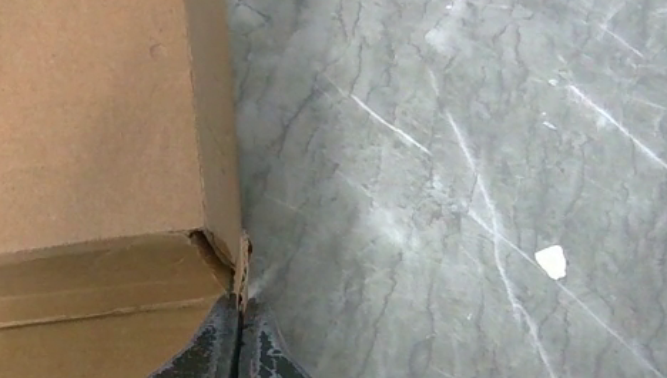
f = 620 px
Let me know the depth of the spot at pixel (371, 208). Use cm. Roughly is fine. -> 19 centimeters.
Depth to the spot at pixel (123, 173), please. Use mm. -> 130 millimeters.
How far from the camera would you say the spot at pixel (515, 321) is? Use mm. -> 183 millimeters.
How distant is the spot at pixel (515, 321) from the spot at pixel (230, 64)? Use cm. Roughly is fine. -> 12 centimeters.
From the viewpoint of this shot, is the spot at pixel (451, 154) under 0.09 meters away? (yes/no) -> No.
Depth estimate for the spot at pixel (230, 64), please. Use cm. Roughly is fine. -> 20 centimeters.
